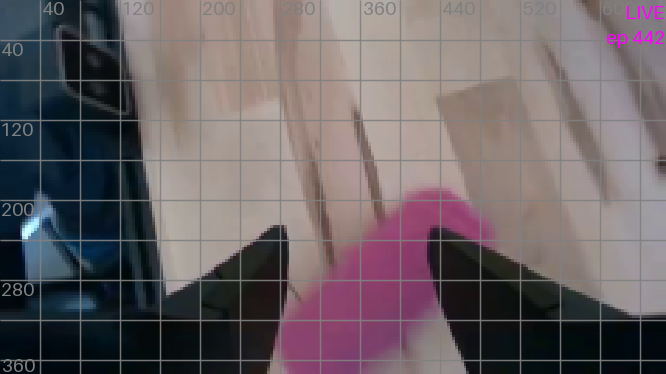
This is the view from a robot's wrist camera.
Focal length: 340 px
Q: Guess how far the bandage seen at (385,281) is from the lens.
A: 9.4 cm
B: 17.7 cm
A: B
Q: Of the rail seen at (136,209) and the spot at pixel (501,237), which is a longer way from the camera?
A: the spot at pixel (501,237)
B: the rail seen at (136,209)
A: B
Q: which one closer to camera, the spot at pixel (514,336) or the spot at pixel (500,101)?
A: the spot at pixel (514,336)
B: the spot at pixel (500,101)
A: A
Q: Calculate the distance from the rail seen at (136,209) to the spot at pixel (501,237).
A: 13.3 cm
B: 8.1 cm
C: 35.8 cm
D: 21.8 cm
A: D
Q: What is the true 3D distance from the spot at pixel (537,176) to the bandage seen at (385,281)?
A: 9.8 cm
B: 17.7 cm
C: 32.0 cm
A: A
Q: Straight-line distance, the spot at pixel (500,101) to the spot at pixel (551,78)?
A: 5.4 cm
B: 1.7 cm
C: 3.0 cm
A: C
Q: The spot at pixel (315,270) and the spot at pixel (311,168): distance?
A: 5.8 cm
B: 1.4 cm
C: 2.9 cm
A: A
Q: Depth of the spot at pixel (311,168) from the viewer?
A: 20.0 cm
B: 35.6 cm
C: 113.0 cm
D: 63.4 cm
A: A
